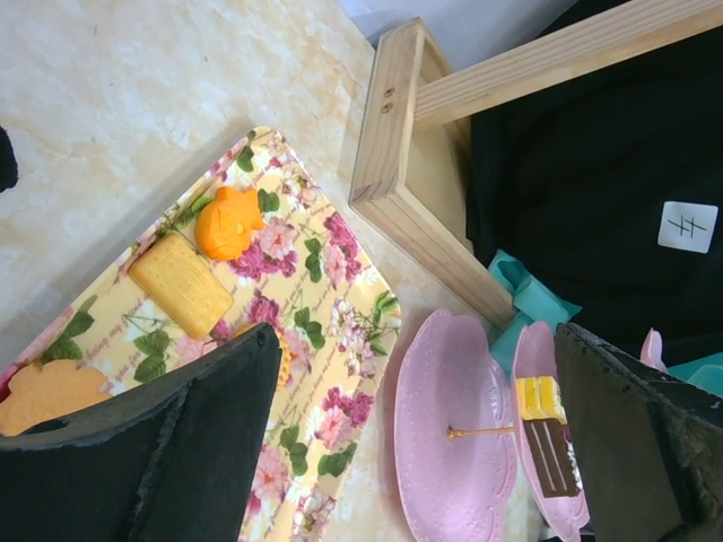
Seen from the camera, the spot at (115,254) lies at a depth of 27 cm.
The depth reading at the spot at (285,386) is 34 cm.
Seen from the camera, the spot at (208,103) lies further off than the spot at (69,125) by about 7 cm.
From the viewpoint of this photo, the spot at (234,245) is 31 cm away.
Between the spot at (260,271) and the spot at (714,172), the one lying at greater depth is the spot at (714,172).
